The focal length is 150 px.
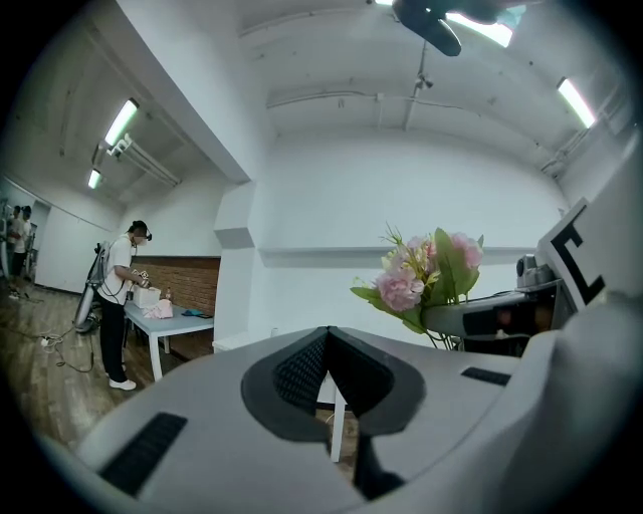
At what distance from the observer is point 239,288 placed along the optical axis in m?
1.137

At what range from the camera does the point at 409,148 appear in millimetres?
1315

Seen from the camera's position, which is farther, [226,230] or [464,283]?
[226,230]

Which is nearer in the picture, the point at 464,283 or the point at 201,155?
the point at 464,283

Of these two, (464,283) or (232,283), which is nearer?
(464,283)

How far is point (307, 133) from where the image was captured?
1.492 meters

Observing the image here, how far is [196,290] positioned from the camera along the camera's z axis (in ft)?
4.482

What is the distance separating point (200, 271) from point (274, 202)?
3.728ft

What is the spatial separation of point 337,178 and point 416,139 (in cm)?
115.9

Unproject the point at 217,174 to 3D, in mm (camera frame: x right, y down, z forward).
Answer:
(-1364, -1060, 1556)

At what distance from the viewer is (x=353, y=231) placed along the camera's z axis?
1.161 meters

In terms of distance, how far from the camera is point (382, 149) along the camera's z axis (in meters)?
1.335

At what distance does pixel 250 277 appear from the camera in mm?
1145

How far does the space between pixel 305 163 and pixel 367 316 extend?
5.032ft

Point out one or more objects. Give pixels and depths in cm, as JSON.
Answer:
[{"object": "flowers", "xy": [427, 273], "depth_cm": 14.8}]

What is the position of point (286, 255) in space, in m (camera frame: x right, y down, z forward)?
(-0.333, -0.014, 1.312)

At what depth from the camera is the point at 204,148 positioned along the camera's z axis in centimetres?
78.1

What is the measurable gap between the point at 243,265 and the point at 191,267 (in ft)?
2.970
